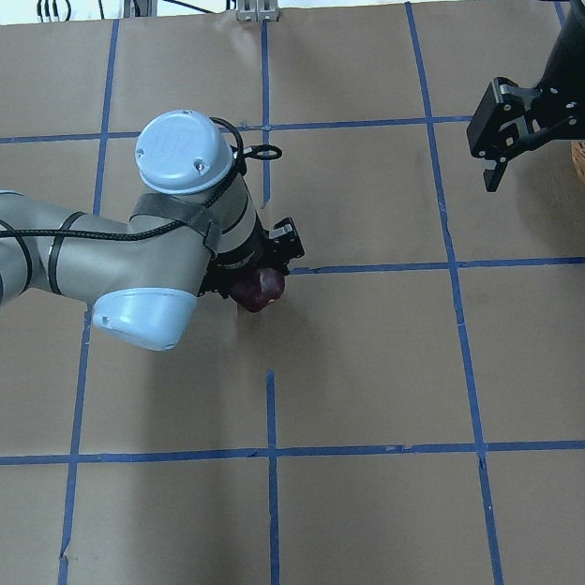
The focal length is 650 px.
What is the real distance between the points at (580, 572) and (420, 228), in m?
0.452
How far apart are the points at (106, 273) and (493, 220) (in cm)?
58.7
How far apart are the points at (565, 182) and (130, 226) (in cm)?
65.6
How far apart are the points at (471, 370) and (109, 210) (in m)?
0.539
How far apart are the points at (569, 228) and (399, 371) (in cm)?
31.5
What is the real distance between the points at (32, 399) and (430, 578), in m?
0.519
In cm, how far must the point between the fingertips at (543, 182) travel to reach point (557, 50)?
14.4
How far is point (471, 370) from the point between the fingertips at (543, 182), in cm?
31.8
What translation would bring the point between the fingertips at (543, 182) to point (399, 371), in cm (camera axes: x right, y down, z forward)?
-6.7, 19.7, 25.4
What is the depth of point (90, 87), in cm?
103.7
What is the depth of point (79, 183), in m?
0.960
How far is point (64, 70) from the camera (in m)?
1.048
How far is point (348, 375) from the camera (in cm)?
82.1
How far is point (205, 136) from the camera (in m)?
0.531
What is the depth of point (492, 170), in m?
0.543
